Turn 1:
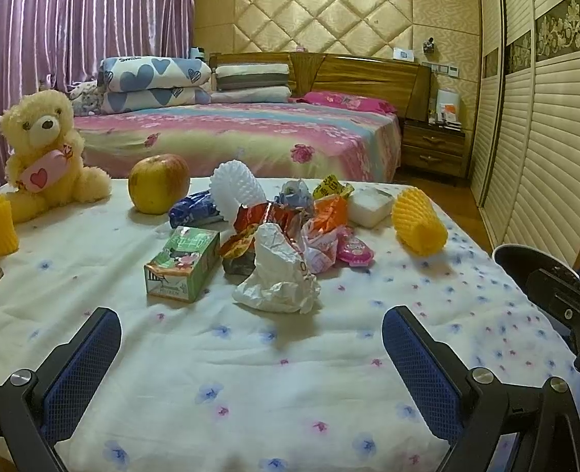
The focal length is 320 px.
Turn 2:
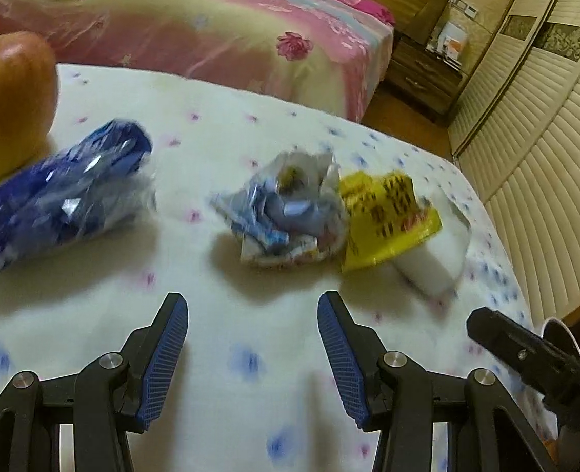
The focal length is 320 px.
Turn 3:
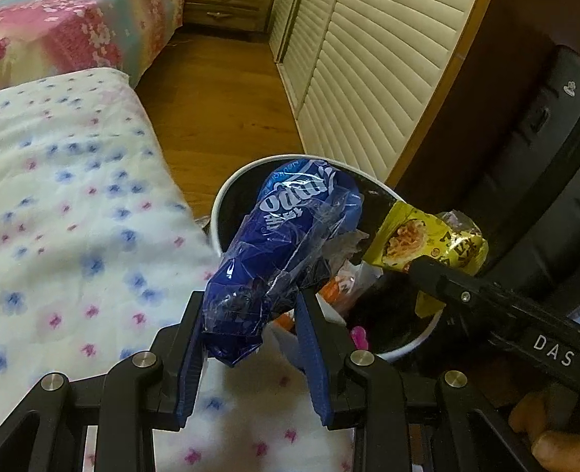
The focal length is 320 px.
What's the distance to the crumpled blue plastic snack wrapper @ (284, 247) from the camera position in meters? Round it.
0.11
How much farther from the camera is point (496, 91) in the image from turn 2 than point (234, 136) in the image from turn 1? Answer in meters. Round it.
0.48
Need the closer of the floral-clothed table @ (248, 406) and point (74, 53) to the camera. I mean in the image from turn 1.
floral-clothed table @ (248, 406)
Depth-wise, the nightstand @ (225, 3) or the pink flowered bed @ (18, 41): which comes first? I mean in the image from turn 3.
pink flowered bed
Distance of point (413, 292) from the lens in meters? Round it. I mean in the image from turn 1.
0.32
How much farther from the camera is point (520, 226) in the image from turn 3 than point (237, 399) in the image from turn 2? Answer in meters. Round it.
0.39
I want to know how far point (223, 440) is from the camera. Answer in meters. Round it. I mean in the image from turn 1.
0.18
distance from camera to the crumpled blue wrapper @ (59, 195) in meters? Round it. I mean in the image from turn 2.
0.11
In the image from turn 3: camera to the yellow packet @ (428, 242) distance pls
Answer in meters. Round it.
0.19
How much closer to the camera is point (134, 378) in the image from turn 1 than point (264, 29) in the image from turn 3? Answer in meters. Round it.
1.69
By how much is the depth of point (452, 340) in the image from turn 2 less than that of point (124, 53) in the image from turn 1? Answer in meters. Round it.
1.93
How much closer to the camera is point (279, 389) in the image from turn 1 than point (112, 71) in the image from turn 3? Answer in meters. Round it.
0.10
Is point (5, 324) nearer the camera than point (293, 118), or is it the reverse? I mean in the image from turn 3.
point (5, 324)
